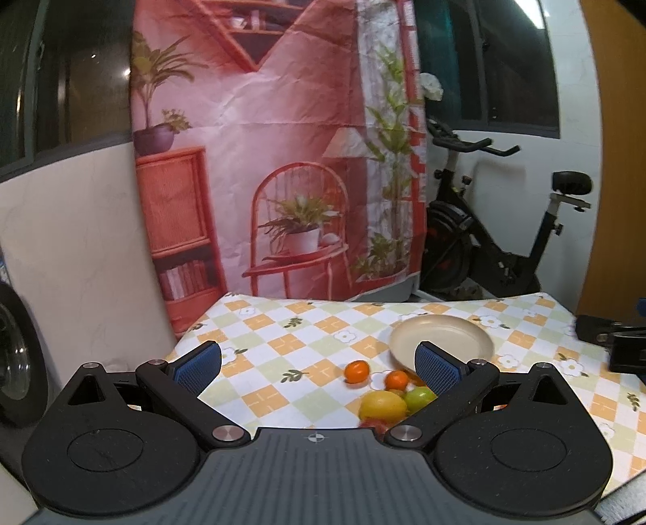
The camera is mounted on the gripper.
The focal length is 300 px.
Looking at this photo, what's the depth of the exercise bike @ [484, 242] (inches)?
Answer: Estimated at 51.4in.
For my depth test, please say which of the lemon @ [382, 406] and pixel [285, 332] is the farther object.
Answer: I'd go with pixel [285, 332].
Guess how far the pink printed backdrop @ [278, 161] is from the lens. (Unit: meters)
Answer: About 0.961m.
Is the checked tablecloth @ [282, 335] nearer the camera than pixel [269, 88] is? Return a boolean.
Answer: true
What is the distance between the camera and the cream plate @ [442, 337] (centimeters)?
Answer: The cream plate @ [442, 337] sits about 54.3cm away.
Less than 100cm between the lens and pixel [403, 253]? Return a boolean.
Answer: false
